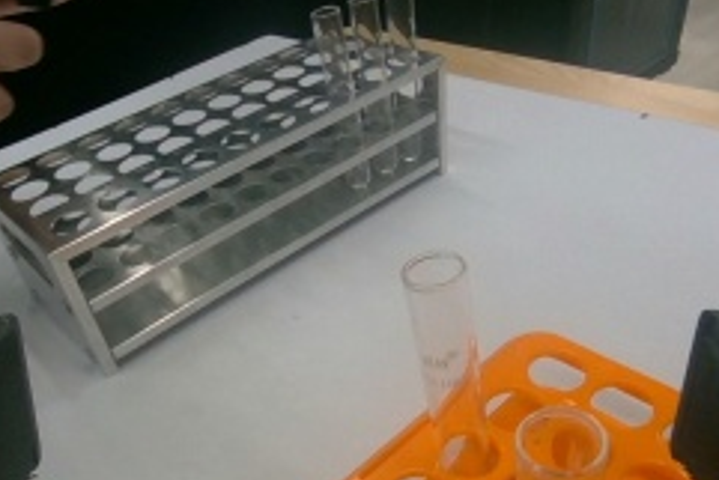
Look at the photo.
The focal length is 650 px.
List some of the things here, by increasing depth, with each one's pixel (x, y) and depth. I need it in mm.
- clear glass test tube: [437, 287], 144 mm
- clear glass test tube: [347, 87], 344 mm

